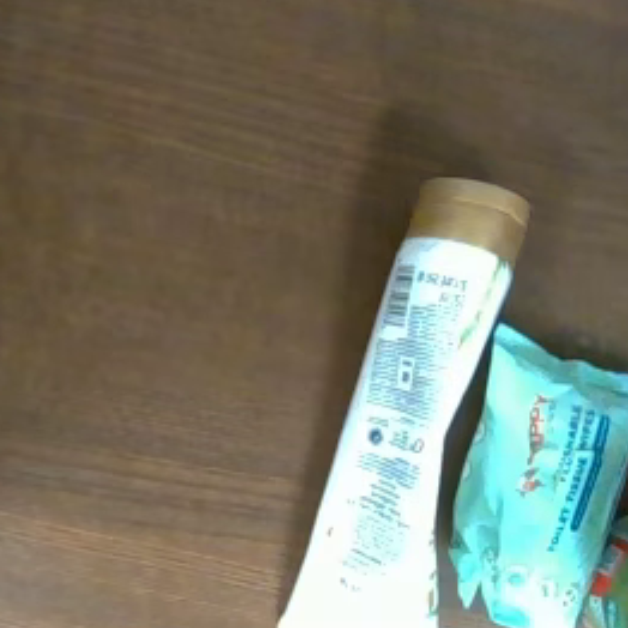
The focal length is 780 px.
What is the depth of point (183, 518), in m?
0.355
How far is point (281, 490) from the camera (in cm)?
35.6
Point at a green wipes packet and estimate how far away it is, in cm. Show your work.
Position in the image: (571, 411)
Opposite edges: (491, 619), (581, 364)
Apparent size = √((581 − 491)² + (619 − 364)²) = 270 px
True size ≈ 11.5 cm
Distance from the camera = focal length × true size / apparent size = 780 × 11.5 / 270 = 33.2 cm
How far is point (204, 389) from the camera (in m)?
0.356
